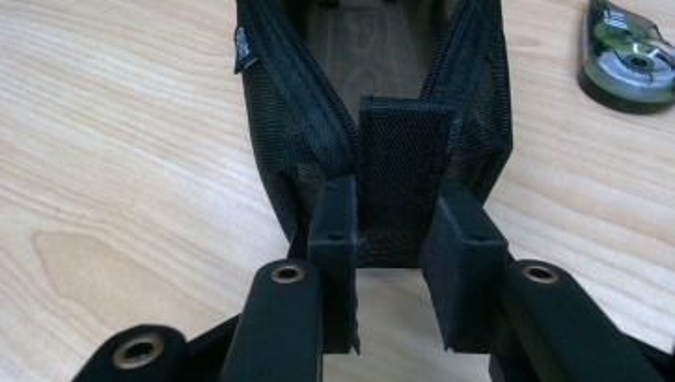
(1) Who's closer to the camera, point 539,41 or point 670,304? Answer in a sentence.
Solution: Point 670,304 is the nearer one.
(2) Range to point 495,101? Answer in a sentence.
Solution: Its depth is about 9.6 centimeters.
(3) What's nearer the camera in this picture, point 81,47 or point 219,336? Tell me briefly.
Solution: Should be point 219,336.
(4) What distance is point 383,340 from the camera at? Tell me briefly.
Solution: Roughly 13.4 centimeters from the viewpoint.
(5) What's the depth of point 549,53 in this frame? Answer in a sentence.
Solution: I'd estimate 22.5 centimeters.
